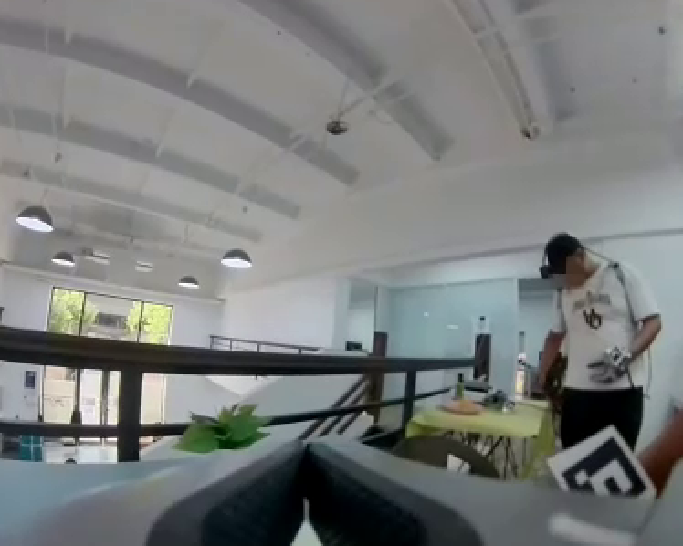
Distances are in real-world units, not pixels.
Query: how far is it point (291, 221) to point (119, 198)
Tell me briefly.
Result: approx 3.27 m
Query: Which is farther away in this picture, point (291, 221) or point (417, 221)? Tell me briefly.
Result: Looks like point (291, 221).
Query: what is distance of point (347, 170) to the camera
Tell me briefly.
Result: That's 4.29 m.
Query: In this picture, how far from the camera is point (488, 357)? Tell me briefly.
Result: Its depth is about 2.79 m.
